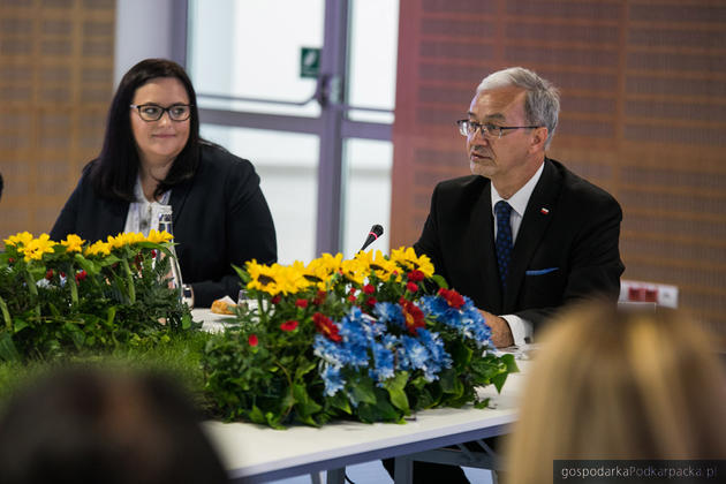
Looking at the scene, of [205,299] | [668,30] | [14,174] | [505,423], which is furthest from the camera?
[14,174]

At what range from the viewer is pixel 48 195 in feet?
43.9

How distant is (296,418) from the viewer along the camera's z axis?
382 centimetres

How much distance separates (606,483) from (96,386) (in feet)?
2.15

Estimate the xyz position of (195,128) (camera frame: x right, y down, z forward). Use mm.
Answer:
(-593, -401, 7230)

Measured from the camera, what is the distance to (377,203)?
12695 mm

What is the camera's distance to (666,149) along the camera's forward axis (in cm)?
979

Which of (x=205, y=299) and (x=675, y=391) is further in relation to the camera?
(x=205, y=299)

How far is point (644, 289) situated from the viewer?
989 centimetres

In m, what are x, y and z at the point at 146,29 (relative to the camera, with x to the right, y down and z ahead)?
(-1.46, -1.44, 13.82)

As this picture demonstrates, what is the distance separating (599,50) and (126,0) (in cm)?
446

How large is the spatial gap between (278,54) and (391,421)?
949 centimetres

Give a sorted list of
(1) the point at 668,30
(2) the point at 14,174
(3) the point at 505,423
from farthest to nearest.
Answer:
(2) the point at 14,174, (1) the point at 668,30, (3) the point at 505,423

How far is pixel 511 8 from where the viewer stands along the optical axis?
1058cm

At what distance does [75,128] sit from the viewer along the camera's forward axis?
13469 millimetres

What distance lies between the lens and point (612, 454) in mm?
1673

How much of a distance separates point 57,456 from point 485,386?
3.25m

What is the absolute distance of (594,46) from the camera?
1009 cm

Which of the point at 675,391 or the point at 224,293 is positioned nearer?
the point at 675,391

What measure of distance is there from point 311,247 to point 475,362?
30.1 feet

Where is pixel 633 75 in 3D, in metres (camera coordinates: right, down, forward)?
(1.31, -0.81, 9.91)

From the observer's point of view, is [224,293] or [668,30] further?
[668,30]

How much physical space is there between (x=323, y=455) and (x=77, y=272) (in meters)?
1.18
